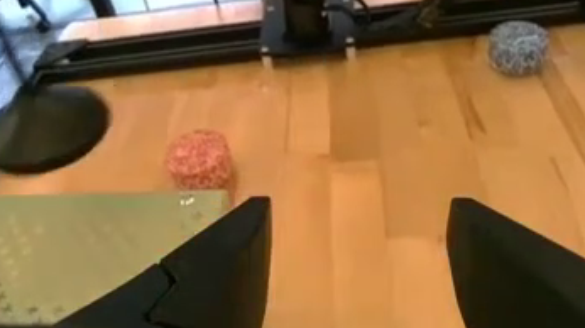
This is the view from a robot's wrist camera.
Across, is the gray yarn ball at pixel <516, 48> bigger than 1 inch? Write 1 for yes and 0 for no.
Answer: 1
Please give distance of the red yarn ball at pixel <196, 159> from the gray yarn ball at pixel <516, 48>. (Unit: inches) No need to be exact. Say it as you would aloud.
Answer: fourteen inches
